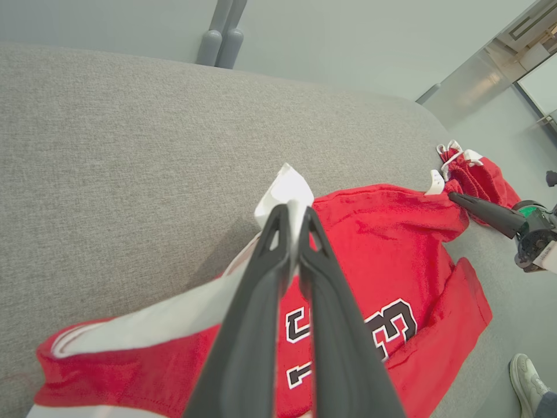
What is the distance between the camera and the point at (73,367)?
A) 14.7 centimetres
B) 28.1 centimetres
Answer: A
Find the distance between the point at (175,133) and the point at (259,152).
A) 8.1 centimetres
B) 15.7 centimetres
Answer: A
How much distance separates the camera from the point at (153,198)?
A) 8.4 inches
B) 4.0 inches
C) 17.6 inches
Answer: A
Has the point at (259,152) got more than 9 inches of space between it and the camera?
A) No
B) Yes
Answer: B
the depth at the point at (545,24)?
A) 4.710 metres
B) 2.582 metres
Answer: B
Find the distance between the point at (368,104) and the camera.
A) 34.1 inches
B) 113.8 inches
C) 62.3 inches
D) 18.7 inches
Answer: D
